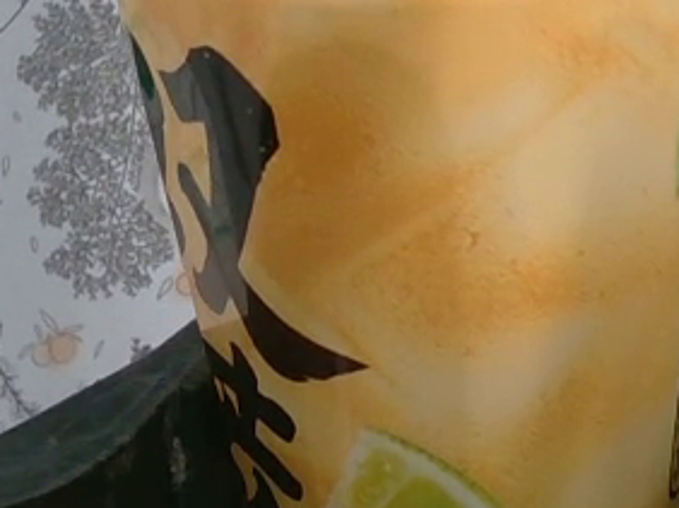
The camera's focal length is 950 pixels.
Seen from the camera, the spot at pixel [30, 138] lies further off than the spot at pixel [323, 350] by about 298 millimeters.
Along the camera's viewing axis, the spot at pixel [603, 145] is 68 millimeters out.
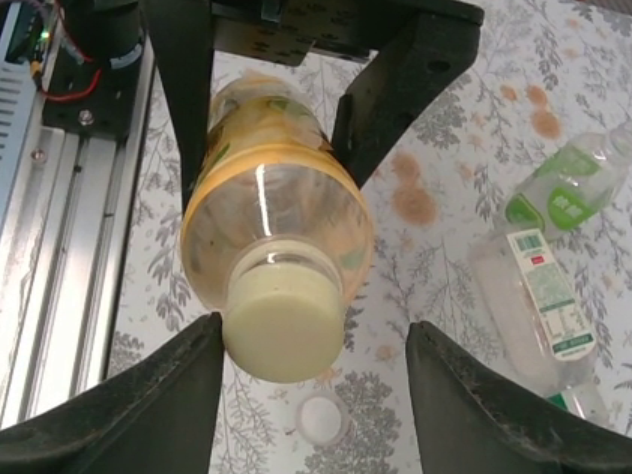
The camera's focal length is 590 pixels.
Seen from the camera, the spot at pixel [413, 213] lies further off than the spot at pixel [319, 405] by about 107 millimeters.
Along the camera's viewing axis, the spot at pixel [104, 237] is 473 millimeters out.
